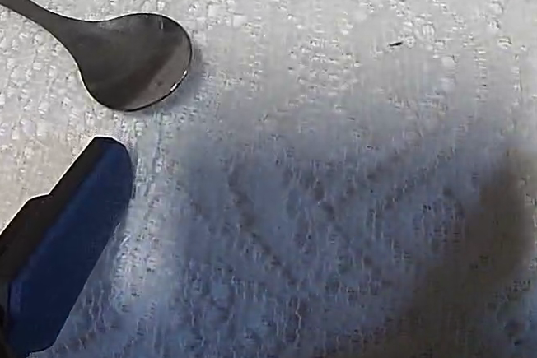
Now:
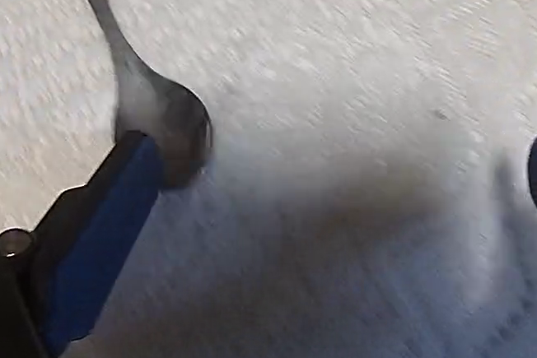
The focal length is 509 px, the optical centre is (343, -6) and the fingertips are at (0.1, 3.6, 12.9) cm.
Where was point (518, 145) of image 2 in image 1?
[498, 64]
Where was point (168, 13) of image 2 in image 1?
out of view
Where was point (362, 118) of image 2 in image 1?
[310, 66]
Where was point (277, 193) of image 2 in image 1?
[226, 168]
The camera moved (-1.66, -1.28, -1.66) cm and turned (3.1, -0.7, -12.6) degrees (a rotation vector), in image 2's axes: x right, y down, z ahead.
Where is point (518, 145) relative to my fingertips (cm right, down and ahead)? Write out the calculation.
Match in image 1: (498, 64)
Lens distortion: too large to triangulate
Depth by eye ~ 14.1 cm
Right of the camera ~ 5.2 cm
Down from the camera ~ 4.5 cm
Offset = (right, down, depth) - fingertips = (5.2, 4.5, 14.1) - (0.1, 3.6, 12.9) = (5.1, 0.9, 1.2) cm
Would the fingertips close on that exact spot? no
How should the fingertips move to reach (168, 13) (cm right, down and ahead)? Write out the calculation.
Match in image 1: out of view, so can't triangulate
Depth by eye ~ 15.0 cm
Right of the camera ~ -5.4 cm
Down from the camera ~ 0.6 cm
Offset = (right, down, depth) - fingertips = (-5.4, 0.6, 15.0) - (0.1, 3.6, 12.9) = (-5.5, -3.0, 2.1) cm
Would the fingertips close on that exact spot? no
